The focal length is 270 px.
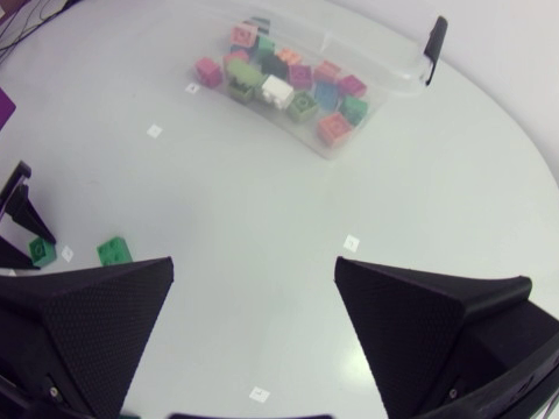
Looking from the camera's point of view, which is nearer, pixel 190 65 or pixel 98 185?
pixel 98 185

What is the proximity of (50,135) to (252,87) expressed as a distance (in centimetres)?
33.8

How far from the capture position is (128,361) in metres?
0.062

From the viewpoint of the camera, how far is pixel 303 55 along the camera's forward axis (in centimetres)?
18.5

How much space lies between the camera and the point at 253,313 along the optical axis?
0.852 ft

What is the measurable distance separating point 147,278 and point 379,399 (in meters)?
0.309

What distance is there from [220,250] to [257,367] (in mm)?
133

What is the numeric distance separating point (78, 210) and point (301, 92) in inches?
11.93

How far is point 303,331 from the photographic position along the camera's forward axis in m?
0.258

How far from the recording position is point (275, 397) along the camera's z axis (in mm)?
234

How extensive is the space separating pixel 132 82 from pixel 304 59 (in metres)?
0.299

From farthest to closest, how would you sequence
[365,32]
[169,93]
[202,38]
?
1. [202,38]
2. [169,93]
3. [365,32]

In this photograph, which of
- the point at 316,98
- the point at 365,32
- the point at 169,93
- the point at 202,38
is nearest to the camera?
the point at 316,98

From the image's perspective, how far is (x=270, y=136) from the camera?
1.050 feet

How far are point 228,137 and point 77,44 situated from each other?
1.490 feet

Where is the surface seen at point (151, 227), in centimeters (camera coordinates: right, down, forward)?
(-14.3, 2.2, 27.5)

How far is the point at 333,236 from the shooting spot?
0.291m

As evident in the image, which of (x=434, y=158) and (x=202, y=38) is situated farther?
(x=202, y=38)

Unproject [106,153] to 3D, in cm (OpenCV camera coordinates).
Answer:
(-23.1, -7.4, 29.5)

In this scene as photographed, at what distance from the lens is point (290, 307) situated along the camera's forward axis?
265 millimetres

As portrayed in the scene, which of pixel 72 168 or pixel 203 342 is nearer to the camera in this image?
pixel 203 342

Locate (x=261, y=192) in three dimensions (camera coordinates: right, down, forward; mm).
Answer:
(-20, -19, 298)

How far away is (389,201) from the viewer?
0.309 metres
